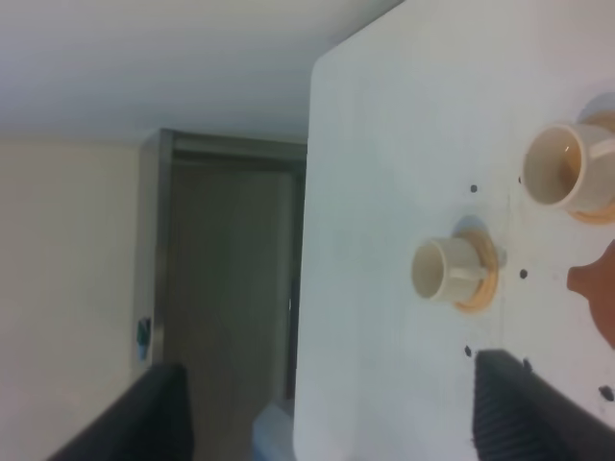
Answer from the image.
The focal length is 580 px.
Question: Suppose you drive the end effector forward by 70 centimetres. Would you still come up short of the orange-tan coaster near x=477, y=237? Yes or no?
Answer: No.

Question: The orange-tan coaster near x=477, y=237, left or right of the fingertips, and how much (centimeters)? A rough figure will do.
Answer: Right: 15 centimetres.

